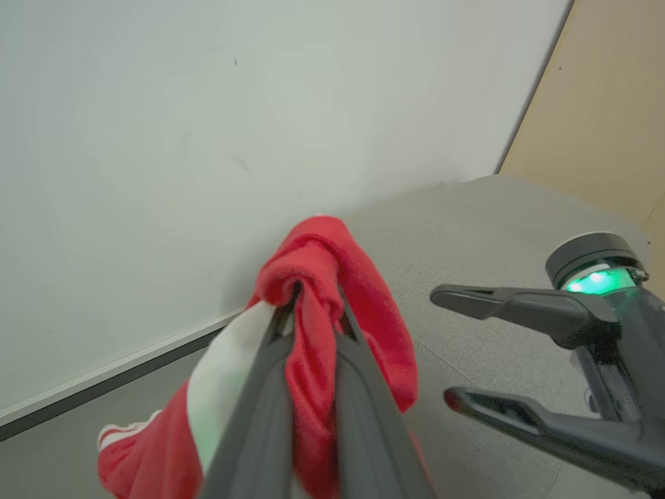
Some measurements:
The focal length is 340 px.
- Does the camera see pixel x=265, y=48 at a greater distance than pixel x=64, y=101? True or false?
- true
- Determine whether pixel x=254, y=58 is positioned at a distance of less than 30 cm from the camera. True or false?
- false
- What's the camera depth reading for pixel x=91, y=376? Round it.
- Looks like 57 cm.
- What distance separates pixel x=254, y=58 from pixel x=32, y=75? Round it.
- Around 30 cm, point to point.
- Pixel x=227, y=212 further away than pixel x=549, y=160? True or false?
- false
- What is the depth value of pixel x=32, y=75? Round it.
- Approximately 35 cm.
